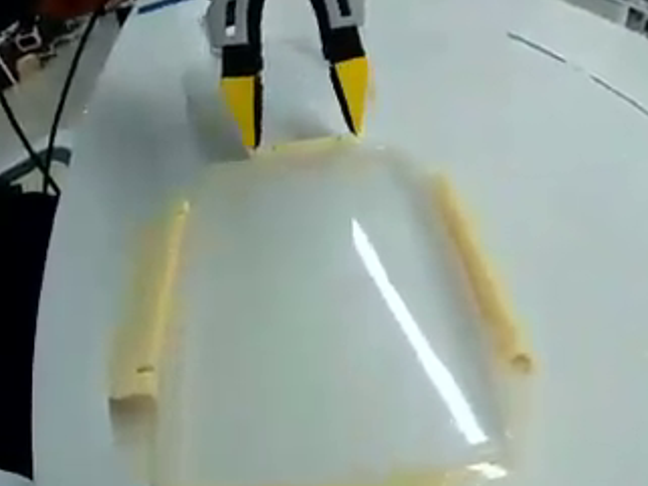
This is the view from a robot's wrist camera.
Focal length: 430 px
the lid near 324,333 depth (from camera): 7.0 in
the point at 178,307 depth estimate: 7.6 in
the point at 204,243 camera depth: 8.9 in
